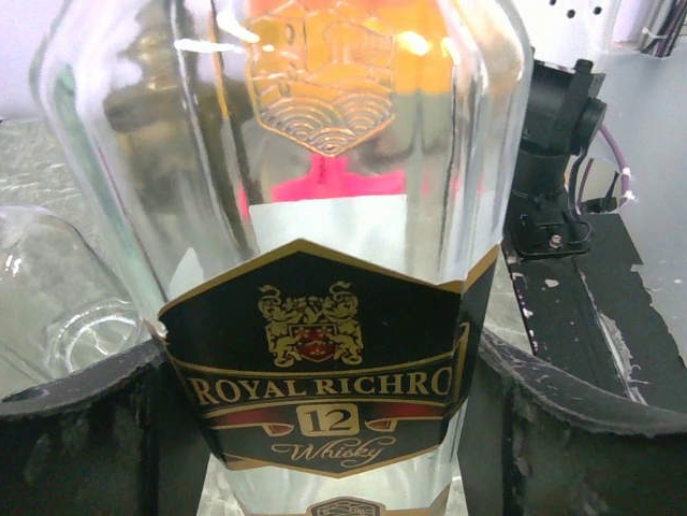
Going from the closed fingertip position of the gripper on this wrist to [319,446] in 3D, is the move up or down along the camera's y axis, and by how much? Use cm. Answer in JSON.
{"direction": "down", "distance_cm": 2.4}

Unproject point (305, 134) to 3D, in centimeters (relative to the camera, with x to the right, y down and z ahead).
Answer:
(-0.5, -1.7, 6.3)

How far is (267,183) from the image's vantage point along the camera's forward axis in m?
0.066

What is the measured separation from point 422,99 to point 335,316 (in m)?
0.038

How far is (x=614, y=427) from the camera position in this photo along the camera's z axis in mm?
58

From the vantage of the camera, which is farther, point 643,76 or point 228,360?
point 643,76

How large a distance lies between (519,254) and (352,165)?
0.412m

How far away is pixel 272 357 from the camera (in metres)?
0.086

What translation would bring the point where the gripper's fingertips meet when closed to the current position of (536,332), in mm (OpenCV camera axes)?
(167, 45, 240)

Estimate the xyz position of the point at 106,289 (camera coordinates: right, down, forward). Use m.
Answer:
(-0.189, 0.025, 0.372)

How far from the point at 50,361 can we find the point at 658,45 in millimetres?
808

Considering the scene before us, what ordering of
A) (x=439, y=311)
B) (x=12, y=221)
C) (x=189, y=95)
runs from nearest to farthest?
1. (x=189, y=95)
2. (x=439, y=311)
3. (x=12, y=221)

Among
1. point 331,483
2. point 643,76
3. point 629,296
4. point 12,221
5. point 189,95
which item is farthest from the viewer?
point 643,76

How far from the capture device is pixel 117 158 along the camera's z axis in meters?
0.065

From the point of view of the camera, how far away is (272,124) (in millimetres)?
62

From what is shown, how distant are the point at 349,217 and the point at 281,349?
30 mm

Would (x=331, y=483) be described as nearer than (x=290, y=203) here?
No

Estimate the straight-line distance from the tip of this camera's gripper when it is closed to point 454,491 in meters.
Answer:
0.240

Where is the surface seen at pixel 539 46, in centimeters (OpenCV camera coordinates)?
(16.0, -17.2, 37.3)

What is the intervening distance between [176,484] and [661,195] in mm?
533

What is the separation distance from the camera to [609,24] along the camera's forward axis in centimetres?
34.8

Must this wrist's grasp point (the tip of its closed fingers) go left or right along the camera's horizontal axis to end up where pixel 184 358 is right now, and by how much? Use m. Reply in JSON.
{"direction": "left", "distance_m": 0.028}

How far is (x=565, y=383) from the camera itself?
88mm

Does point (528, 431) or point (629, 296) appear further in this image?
point (629, 296)

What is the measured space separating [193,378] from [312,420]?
2.6 centimetres

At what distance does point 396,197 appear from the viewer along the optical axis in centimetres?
6.8

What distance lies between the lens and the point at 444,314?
0.264 feet
